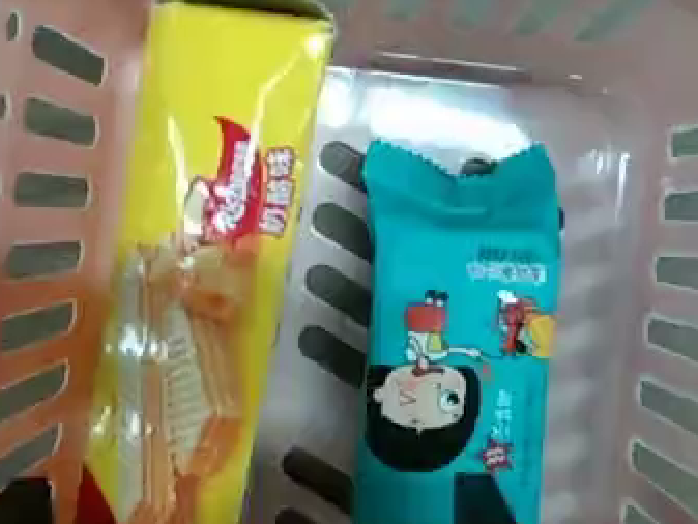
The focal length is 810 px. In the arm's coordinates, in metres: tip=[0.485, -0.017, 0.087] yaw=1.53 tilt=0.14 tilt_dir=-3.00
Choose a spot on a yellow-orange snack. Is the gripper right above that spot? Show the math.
Yellow-orange snack: at (239, 46)
Where the gripper would land: (259, 491)
Offset right in the picture ≈ -0.002 m
Offset up in the picture ≈ 0.084 m
Picture right, in the arm's axes = (cos(yaw), sin(yaw)) = (cos(1.53), sin(1.53)) = (0.041, 0.999)
Picture up, in the arm's axes = (-sin(yaw), cos(yaw)) = (-0.999, 0.041)
Move = offset right × picture right + offset up × picture up = -0.002 × (0.041, 0.999) + 0.084 × (-0.999, 0.041) = (-0.084, 0.001) m
New position = tip + move = (0.485, -0.017) + (-0.084, 0.001) = (0.401, -0.016) m
Distance to move = √((-0.084)² + 0.001²) = 0.084 m
Lined up (within 0.02 m)? 0.084 ≥ 0.02, so no
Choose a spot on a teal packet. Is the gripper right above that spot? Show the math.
Teal packet: at (469, 257)
Where the gripper would land: (259, 491)
Offset right in the picture ≈ 0.049 m
Offset up in the picture ≈ 0.043 m
Picture right, in the arm's axes = (cos(yaw), sin(yaw)) = (cos(1.53), sin(1.53)) = (0.041, 0.999)
Picture up, in the arm's axes = (-sin(yaw), cos(yaw)) = (-0.999, 0.041)
Move = offset right × picture right + offset up × picture up = 0.049 × (0.041, 0.999) + 0.043 × (-0.999, 0.041) = (-0.041, 0.051) m
New position = tip + move = (0.485, -0.017) + (-0.041, 0.051) = (0.444, 0.034) m
Distance to move = √((-0.041)² + 0.051²) = 0.065 m
Lined up (within 0.02 m)? 0.065 ≥ 0.02, so no
